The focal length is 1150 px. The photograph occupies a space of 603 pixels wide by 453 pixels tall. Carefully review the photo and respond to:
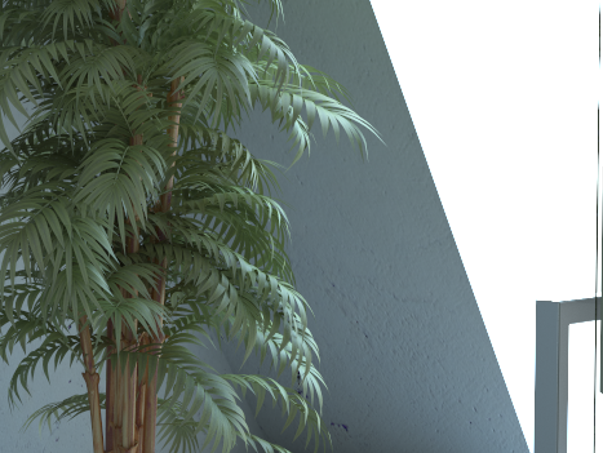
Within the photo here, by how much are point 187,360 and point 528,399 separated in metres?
1.74

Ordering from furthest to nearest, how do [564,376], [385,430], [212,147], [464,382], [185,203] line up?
[385,430], [464,382], [212,147], [185,203], [564,376]

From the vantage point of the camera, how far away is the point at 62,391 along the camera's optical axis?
11.7 ft

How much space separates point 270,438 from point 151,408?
2.14 meters

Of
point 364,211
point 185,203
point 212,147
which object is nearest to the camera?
point 185,203

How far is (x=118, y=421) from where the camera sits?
7.61ft

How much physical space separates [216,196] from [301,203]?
48.1 inches

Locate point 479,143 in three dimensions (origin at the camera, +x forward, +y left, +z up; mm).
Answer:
(3363, -508, 240)

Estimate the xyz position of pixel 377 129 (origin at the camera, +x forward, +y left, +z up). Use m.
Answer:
(3.15, -0.20, 0.26)

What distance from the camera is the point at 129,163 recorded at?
6.71 feet

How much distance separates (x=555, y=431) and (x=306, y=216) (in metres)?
2.15

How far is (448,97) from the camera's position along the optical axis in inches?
127

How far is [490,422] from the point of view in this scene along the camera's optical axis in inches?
145

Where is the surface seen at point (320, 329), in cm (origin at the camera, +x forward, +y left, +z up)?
(383, -6, -34)

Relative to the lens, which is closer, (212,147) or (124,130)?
(124,130)

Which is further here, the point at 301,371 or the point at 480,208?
the point at 480,208

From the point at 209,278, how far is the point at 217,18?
49 centimetres

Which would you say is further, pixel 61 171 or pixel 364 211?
pixel 364 211

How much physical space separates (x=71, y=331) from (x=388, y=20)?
4.71 feet

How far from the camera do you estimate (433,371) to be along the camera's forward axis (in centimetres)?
367

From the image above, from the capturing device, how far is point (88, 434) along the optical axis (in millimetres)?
3674

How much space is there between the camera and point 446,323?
3.50 metres

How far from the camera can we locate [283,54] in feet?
6.46
